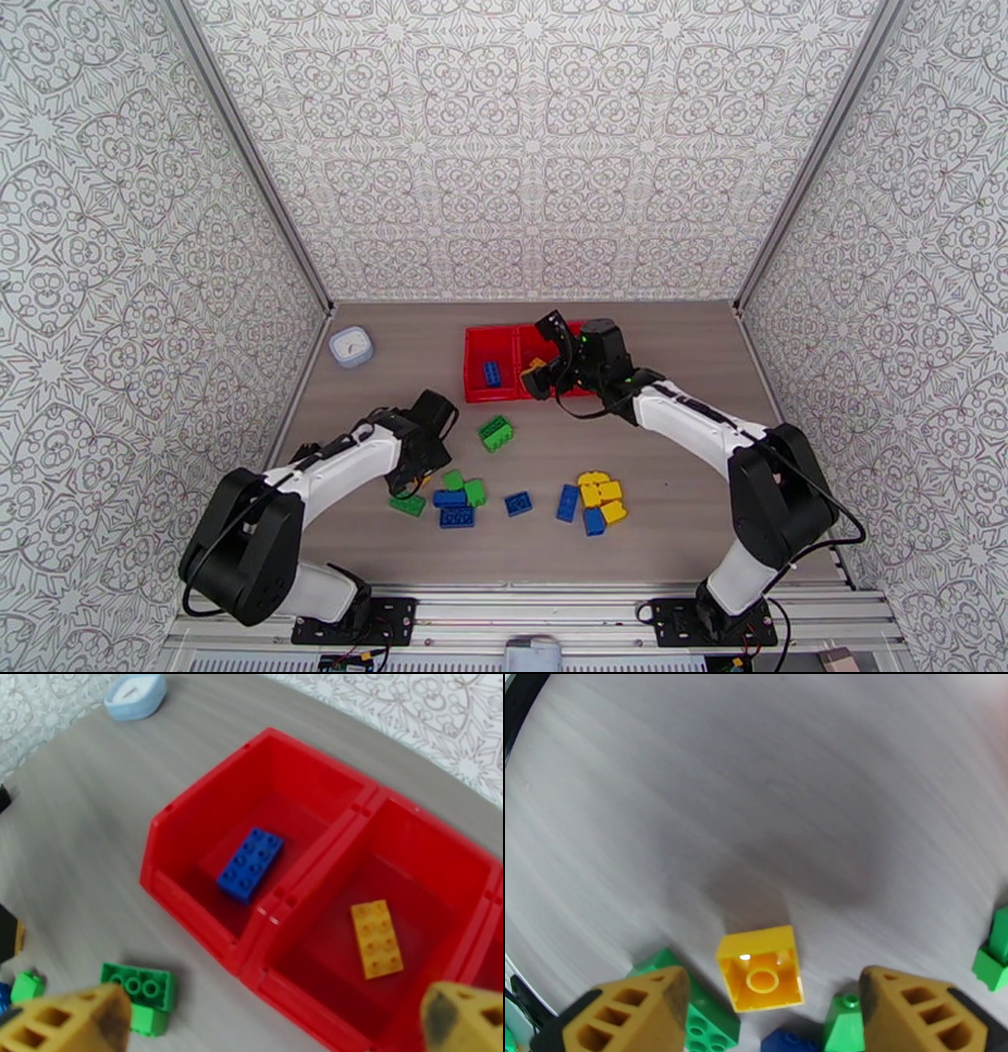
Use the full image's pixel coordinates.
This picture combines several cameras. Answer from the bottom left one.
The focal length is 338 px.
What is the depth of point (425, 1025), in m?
0.088
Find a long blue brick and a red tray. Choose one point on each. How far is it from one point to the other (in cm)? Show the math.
Long blue brick: at (252, 864), depth ≈ 28.7 cm
Red tray: at (195, 837), depth ≈ 29.4 cm
Gap in the image plane ≈ 5.7 cm
Depth gap = 29.4 − 28.7 = 0.7 cm
Straight-line distance = √(gap in the image plane² + depth gap²) = √(5.7² + 0.7²) = 5.7 cm
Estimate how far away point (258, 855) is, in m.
0.292
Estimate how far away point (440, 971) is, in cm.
18.9
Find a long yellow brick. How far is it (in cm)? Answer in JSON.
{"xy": [377, 938], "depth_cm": 25.6}
